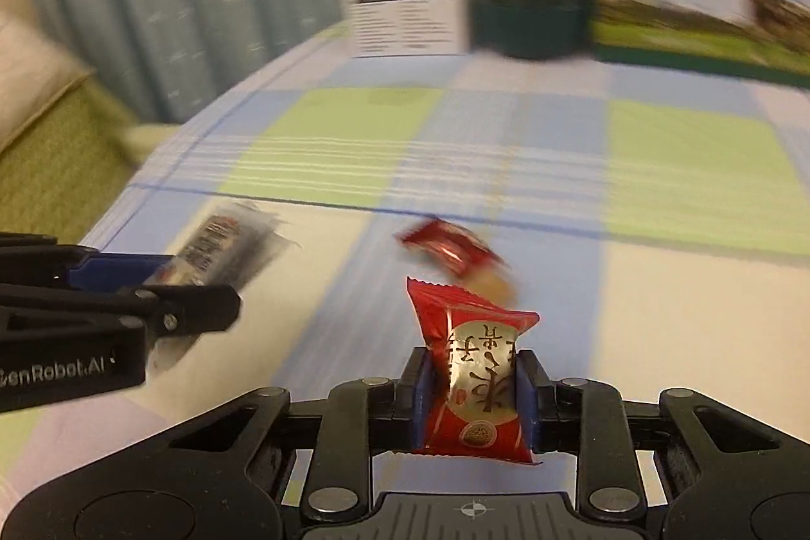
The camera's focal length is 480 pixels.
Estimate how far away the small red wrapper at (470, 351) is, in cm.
14.3
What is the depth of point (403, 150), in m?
0.351
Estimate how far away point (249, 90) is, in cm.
48.2
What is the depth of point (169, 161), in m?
0.387
